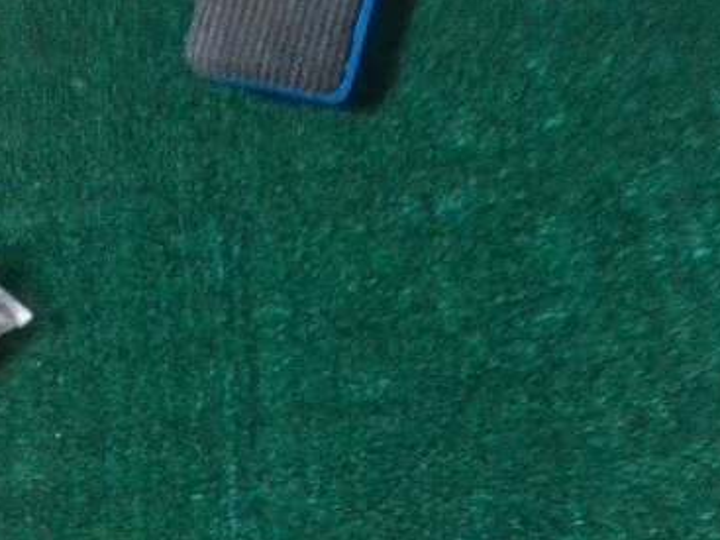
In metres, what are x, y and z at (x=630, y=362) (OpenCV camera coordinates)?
(0.086, 0.029, 0.374)

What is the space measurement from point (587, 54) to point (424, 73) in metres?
0.055

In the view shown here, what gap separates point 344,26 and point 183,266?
3.84 inches

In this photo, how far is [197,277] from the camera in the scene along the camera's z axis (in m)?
0.402

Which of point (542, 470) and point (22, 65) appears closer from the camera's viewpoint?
point (542, 470)

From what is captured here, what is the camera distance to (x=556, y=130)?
39.1 centimetres

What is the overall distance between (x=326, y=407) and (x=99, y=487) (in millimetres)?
79

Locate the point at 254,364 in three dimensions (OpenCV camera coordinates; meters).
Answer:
(-0.035, 0.031, 0.393)

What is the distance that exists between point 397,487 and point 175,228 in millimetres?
115

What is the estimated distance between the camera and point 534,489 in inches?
14.66

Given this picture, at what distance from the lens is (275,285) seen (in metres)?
0.397

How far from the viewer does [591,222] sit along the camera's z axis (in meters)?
0.384

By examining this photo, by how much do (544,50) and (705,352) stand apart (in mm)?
113

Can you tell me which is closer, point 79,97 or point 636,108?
point 636,108

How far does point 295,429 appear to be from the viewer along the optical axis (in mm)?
388

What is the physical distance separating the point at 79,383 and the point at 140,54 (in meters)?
0.117

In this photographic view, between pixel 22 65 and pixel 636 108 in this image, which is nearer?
pixel 636 108

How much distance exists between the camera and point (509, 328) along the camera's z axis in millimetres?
382

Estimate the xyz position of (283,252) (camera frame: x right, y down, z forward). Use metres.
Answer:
(-0.026, -0.006, 0.399)

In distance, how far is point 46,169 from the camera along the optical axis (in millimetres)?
418

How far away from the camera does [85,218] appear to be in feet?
1.351
